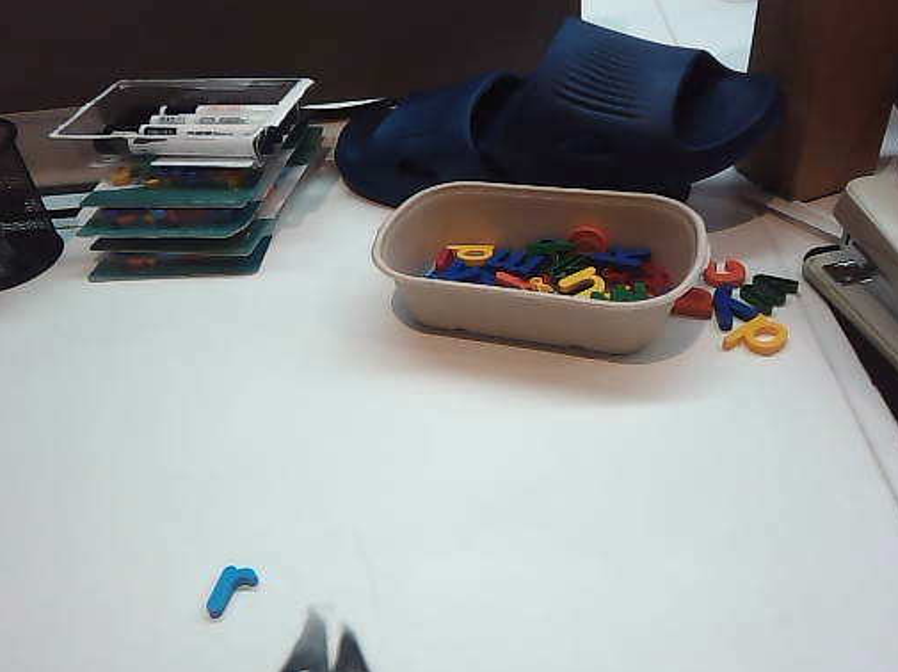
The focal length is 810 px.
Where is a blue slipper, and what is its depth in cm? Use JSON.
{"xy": [617, 111], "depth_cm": 50.4}
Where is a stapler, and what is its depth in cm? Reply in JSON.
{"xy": [889, 280], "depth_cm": 42.3}
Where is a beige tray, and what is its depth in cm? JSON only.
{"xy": [504, 214], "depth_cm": 53.4}
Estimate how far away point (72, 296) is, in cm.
58.3
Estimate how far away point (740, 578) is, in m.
0.344
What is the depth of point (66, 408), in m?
0.488
